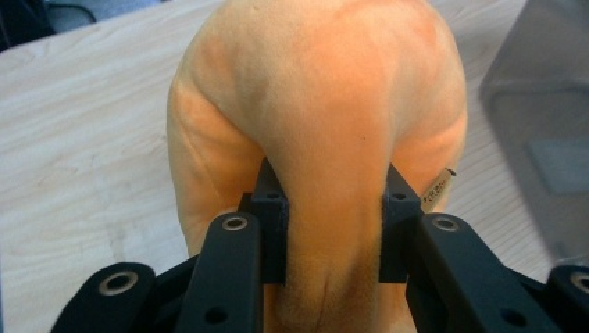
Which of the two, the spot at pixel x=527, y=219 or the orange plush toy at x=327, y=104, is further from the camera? the spot at pixel x=527, y=219
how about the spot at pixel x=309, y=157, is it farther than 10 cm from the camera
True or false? false
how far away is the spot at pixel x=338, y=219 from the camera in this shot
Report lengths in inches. 3 in
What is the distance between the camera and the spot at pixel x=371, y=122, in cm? 8 cm
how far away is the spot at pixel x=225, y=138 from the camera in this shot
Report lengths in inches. 4 in
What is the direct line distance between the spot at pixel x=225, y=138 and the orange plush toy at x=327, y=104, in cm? 4 cm
